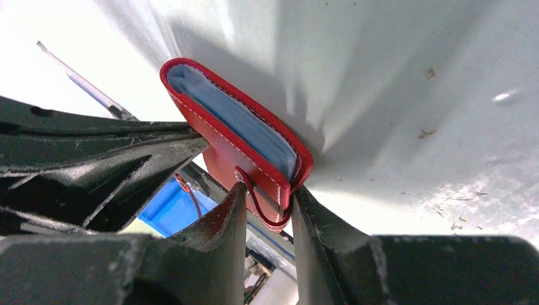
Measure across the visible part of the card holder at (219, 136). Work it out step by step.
Actual size ≈ 7.9 cm
Edges: (160, 68), (293, 191)
Apparent size = √((293 - 160)² + (191 - 68)²) = 181 px
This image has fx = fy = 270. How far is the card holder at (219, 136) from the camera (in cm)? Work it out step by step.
Depth = focal length · actual size / apparent size = 270 · 7.9 / 181 = 11.8 cm
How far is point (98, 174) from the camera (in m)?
0.14
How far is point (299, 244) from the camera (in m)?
0.10
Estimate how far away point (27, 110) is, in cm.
13.1
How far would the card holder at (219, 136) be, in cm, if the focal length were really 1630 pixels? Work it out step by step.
Depth = focal length · actual size / apparent size = 1630 · 7.9 / 181 = 71.1 cm
